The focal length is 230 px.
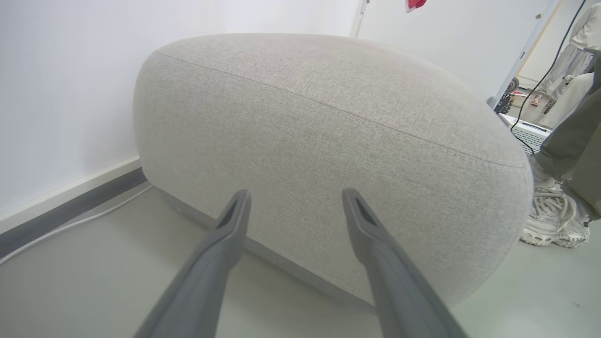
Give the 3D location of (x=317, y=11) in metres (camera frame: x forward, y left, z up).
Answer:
(1.013, -0.068, 0.750)

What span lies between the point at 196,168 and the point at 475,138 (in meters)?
0.34

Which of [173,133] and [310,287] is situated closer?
[173,133]

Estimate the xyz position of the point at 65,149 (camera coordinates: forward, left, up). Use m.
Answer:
(0.398, 0.435, 0.053)

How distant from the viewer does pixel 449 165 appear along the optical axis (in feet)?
0.69

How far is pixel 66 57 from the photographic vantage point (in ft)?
1.12

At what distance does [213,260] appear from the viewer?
0.225 feet

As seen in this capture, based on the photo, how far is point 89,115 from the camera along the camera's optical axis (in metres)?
0.41

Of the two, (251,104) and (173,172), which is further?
(173,172)

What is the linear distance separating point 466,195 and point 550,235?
2.273ft

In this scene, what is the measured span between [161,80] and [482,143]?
1.273 feet

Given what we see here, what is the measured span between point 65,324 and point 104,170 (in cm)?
30.4

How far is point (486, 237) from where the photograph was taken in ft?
0.70

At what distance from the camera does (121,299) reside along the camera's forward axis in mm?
343

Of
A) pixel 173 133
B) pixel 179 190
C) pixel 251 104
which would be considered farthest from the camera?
pixel 179 190

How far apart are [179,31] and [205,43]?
0.853ft

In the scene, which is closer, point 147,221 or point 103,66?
point 103,66

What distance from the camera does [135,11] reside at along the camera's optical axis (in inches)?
15.83

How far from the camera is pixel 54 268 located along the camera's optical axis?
1.155 ft

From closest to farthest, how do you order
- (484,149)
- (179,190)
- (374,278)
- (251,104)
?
(374,278), (484,149), (251,104), (179,190)

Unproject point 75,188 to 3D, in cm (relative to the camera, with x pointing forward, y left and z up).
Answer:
(43.0, 44.7, -2.1)

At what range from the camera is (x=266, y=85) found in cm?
26.1

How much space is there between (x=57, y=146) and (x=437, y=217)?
59.7 centimetres
